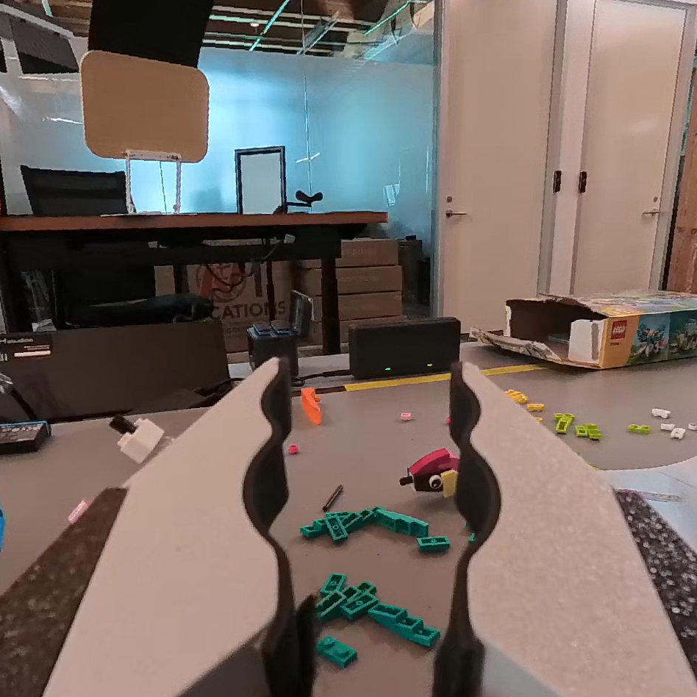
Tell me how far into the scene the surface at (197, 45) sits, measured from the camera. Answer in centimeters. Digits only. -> 167.9
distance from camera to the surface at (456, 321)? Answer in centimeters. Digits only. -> 67.3
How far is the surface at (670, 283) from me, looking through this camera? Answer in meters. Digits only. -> 3.723
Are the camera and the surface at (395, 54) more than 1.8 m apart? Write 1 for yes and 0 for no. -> 1
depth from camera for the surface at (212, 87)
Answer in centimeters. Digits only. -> 386.9
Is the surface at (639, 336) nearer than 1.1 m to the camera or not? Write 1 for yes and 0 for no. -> 1
